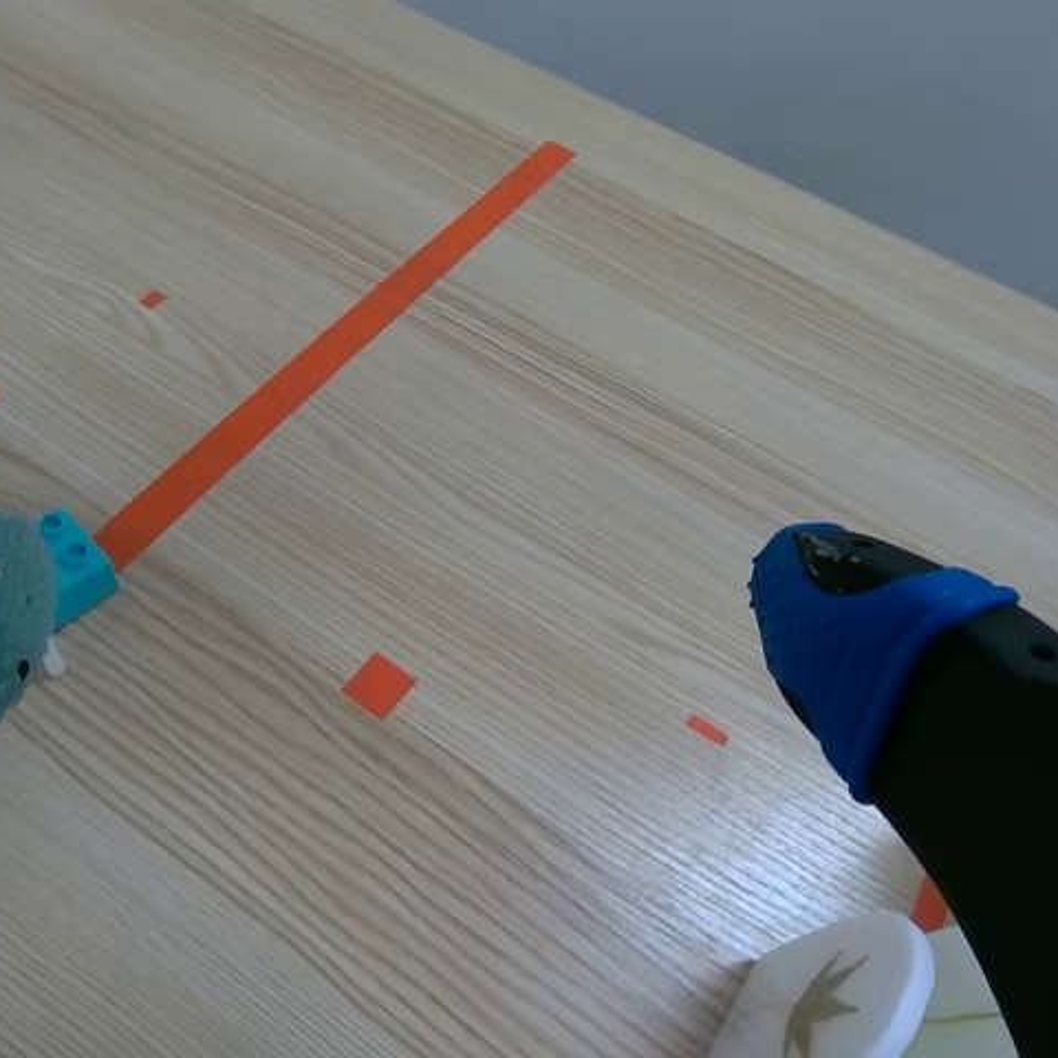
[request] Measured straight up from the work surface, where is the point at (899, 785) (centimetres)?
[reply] 21.0
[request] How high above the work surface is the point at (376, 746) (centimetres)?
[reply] 0.0
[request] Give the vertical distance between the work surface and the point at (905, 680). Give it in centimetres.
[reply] 22.0
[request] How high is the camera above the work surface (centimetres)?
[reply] 29.7
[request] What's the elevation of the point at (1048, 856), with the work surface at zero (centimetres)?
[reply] 22.7
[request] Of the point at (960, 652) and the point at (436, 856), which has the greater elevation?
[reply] point at (960, 652)
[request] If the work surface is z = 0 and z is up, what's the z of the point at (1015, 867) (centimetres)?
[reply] 22.2
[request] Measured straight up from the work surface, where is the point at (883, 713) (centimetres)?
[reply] 21.5
